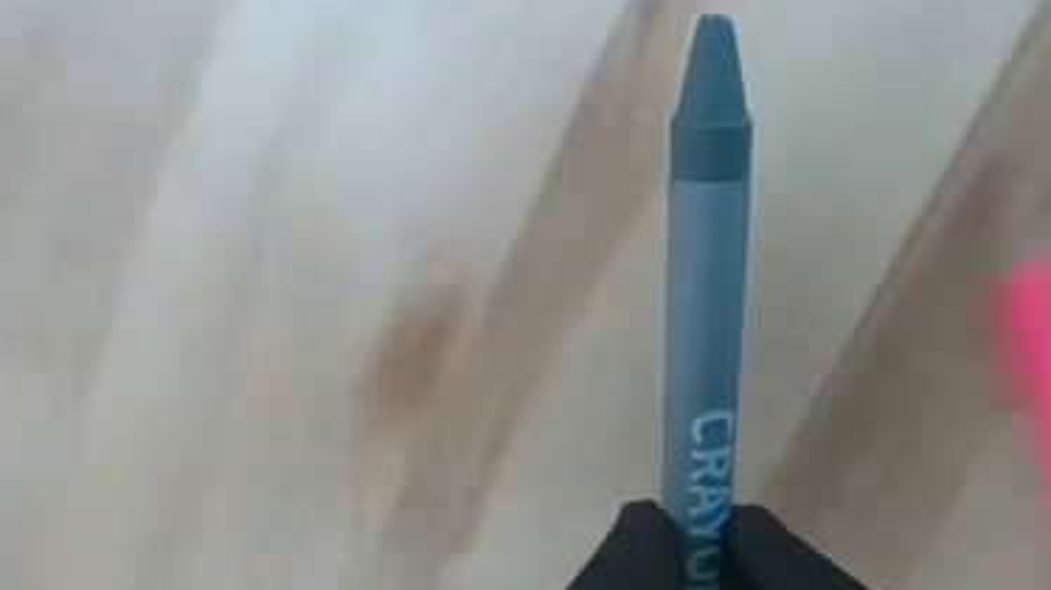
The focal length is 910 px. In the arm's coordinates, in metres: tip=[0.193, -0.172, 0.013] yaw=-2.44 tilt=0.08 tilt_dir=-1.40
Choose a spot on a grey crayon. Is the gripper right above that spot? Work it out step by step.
Grey crayon: pixel (703, 467)
Going straight down, the gripper lands at: (677, 480)
Error right in the picture ≈ -0.001 m
Error up in the picture ≈ 0.016 m
Picture right, in the arm's axes = (cos(yaw), sin(yaw)) = (cos(-2.44), sin(-2.44)) = (-0.764, -0.645)
Picture up, in the arm's axes = (-sin(yaw), cos(yaw)) = (0.645, -0.764)
Move = error right × picture right + error up × picture up = -0.001 × (-0.764, -0.645) + 0.016 × (0.645, -0.764) = (0.011, -0.012) m
New position = tip + move = (0.193, -0.172) + (0.011, -0.012) = (0.204, -0.184) m
Length of the move = √(0.011² + (-0.012)²) = 0.016 m
Lined up (within 0.02 m)? 0.016 < 0.02, so yes
